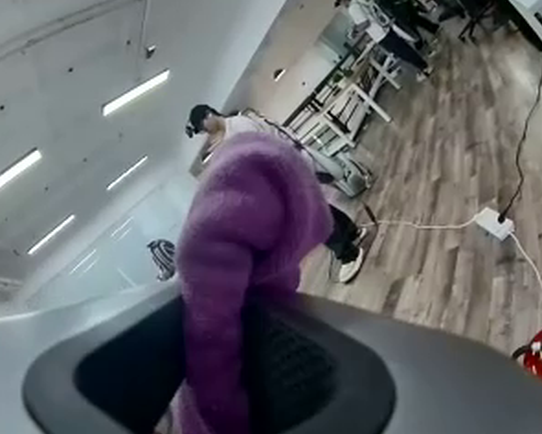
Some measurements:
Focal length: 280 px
[INFO] larger camera distance the spot at pixel (471, 138) or the spot at pixel (324, 120): The spot at pixel (324, 120).
[INFO] the spot at pixel (252, 182)/the spot at pixel (441, 179) closer to camera: The spot at pixel (252, 182).
[INFO] the spot at pixel (351, 85) depth estimate: 3.41m.
[INFO] range to the spot at pixel (87, 120): 3.78m.
[INFO] distance between the spot at pixel (87, 120) and the spot at pixel (252, 182): 5.02m.
[INFO] the spot at pixel (265, 223) distance to camera: 0.09m.
[INFO] dist the spot at pixel (471, 138) to the spot at pixel (441, 179): 0.37m.
